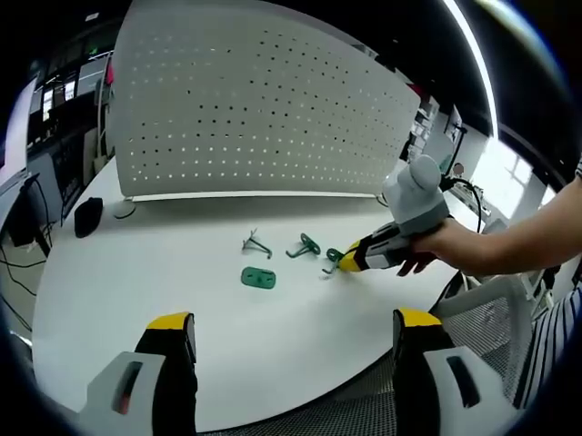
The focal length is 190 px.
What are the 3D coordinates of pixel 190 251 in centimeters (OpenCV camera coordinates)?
(-14.7, 3.9, 24.9)

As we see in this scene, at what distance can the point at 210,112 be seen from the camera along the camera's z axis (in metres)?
0.26

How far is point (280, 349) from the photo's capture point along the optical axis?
17.6cm

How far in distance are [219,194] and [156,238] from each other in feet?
0.54

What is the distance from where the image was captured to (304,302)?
23.2 centimetres

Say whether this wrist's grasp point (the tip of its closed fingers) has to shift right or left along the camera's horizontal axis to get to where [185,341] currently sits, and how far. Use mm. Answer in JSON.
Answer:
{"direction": "left", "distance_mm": 50}

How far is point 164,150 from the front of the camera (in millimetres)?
264

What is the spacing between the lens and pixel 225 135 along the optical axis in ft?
0.98

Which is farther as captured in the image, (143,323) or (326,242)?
(326,242)

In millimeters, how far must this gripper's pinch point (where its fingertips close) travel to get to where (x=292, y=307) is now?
112

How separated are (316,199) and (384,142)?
25.4 cm

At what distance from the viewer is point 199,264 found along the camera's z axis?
23.5 centimetres

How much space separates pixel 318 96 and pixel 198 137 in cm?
23.7

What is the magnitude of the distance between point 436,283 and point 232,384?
0.41 m

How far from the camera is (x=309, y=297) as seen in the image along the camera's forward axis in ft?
0.79

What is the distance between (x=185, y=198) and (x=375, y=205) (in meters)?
0.49

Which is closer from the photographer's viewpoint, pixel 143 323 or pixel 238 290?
pixel 143 323

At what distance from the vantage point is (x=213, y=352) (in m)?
0.15

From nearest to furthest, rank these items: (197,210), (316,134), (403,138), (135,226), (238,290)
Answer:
(238,290), (135,226), (197,210), (316,134), (403,138)

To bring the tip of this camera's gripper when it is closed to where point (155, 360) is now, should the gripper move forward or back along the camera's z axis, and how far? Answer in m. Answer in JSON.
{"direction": "back", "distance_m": 0.074}

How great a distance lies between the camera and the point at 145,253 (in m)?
0.22

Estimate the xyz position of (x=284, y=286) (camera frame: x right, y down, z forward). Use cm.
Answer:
(-1.1, 8.3, 24.5)

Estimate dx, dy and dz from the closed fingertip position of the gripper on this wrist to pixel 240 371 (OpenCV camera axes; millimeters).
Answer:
(-49, 96, 21)

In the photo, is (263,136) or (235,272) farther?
(263,136)

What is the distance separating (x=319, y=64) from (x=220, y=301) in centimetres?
41.7

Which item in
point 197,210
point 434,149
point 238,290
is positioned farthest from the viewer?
point 434,149

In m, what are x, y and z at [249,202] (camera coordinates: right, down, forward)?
(-0.087, -0.045, 0.383)
